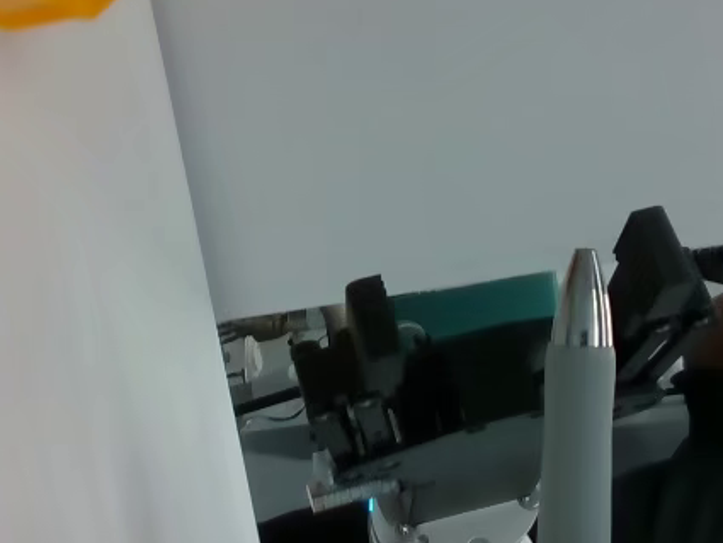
**Question:** Tell me the distance from the viewpoint to the spot at pixel [341, 191].
**Answer:** 767 mm

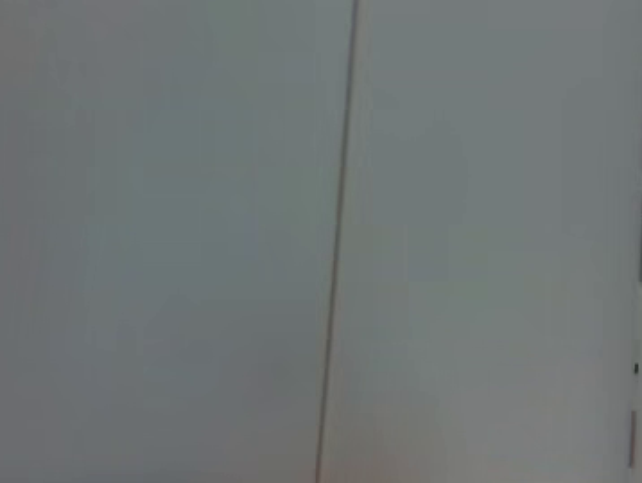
**Question:** Tell me the distance from the viewpoint to the spot at pixel [440, 22].
**Answer:** 658 mm

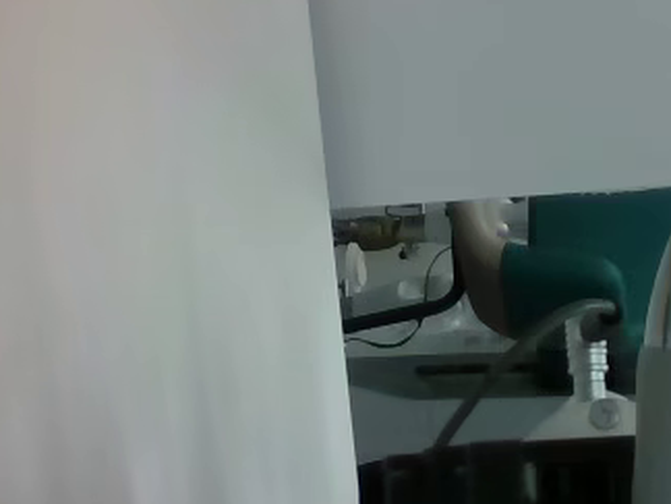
**Question:** Tell me the distance from the viewpoint to the spot at pixel [34, 260].
**Answer:** 424 mm

